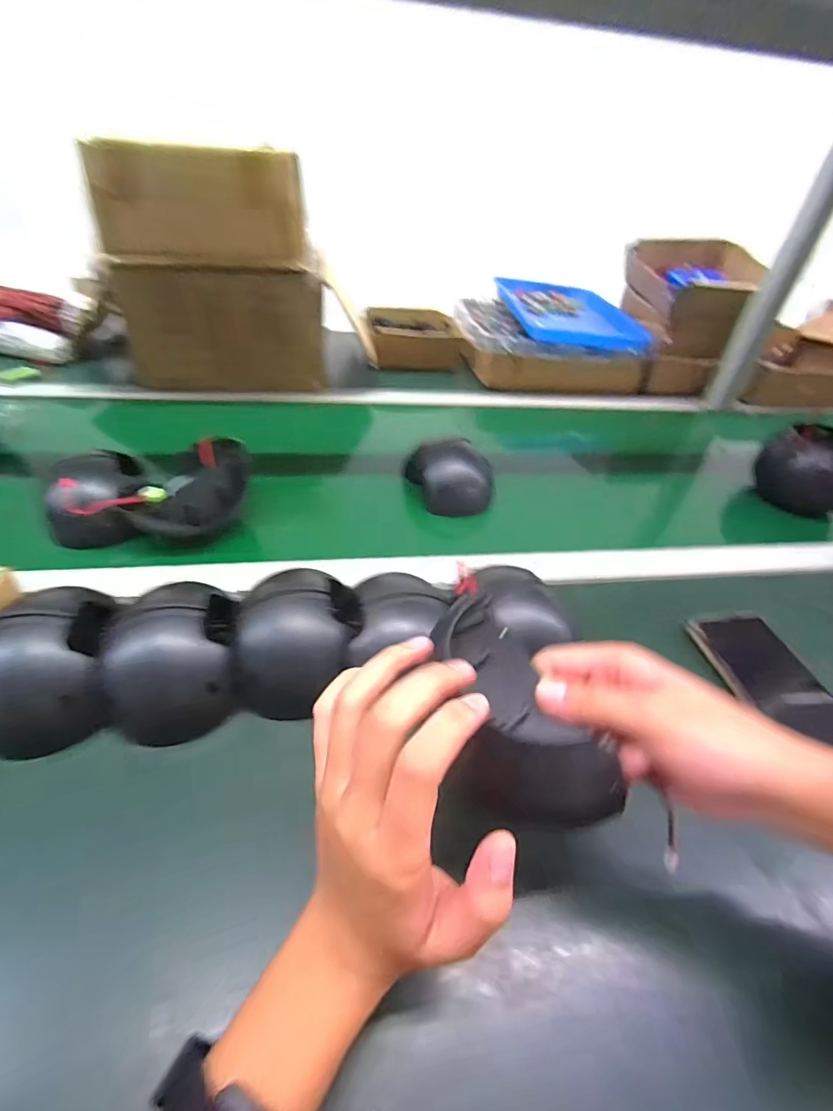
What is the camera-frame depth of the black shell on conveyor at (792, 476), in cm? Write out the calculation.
Edge pixels: (803, 422), (803, 518)
Actual size across the line of sight ≈ 13.3 cm
Size in pixels = 518 − 422 = 96 px
Focal length ≈ 460 px
Depth = focal length × actual size / size in pixels = 460 × 13.3 / 96 = 63.7 cm
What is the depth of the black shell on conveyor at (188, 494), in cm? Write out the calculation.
Edge pixels: (142, 534), (242, 444)
Actual size across the line of sight ≈ 13.7 cm
Size in pixels = √((242 − 142)² + (534 − 444)²) = 135 px
Depth = focal length × actual size / size in pixels = 460 × 13.7 / 135 = 46.7 cm
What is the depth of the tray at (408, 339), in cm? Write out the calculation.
Edge pixels: (369, 337), (463, 340)
Actual size across the line of sight ≈ 19.9 cm
Size in pixels = √((463 − 369)² + (340 − 337)²) = 94 px
Depth = focal length × actual size / size in pixels = 460 × 19.9 / 94 = 97.4 cm
